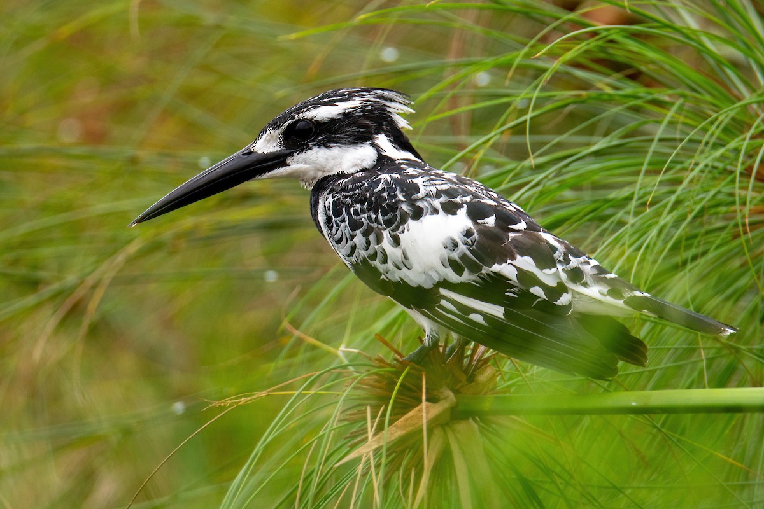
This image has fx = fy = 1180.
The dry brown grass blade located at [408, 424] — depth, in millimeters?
469 millimeters

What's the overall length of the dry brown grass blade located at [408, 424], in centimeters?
5.5 centimeters

